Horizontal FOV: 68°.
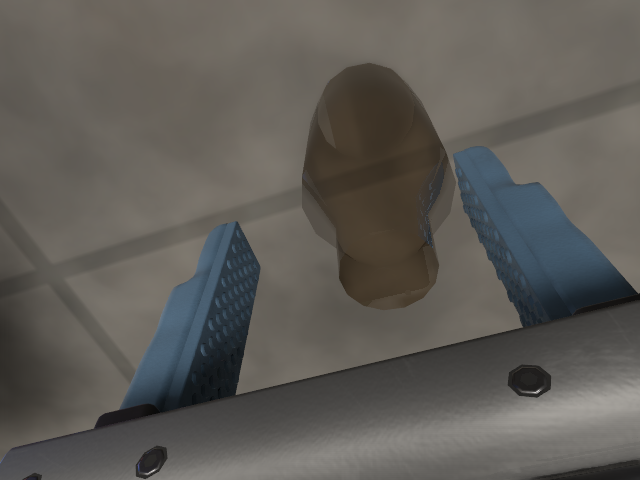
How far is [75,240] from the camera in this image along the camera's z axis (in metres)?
0.255

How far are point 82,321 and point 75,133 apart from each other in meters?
0.120

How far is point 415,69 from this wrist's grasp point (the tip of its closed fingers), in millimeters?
90

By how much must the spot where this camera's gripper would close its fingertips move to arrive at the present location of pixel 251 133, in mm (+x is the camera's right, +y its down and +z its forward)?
(-41, -41, 69)

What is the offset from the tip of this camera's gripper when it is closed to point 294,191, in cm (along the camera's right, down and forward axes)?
(-2.2, -1.6, 8.5)

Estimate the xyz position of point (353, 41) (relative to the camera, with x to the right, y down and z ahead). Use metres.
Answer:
(0.014, -0.083, 0.199)

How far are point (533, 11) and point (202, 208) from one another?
172 millimetres

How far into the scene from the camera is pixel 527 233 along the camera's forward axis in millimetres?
98

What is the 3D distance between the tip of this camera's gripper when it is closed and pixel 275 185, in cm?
9.1

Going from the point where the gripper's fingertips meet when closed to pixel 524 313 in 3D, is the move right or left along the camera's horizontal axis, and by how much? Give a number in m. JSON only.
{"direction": "right", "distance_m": 0.032}

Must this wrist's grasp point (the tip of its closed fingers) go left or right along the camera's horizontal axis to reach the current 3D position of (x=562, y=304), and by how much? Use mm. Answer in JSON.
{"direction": "right", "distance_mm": 32}

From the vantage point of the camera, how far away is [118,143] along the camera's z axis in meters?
0.225

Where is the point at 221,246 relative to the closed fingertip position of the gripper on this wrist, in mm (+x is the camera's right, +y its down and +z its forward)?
(-39, 10, -11)

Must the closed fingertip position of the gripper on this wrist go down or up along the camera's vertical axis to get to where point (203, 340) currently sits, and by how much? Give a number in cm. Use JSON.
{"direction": "down", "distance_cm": 3.1}

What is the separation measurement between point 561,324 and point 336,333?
0.762ft

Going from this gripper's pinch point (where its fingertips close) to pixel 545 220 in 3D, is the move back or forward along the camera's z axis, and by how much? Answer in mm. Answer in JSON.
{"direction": "back", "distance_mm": 53}

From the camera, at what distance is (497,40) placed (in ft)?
0.651

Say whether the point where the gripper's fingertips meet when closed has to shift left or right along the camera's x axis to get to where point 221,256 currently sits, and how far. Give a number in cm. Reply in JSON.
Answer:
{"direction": "left", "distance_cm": 3.8}

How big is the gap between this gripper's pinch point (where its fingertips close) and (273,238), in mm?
106

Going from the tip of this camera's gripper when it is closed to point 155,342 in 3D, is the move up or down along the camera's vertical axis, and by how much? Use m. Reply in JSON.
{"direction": "down", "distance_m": 0.032}
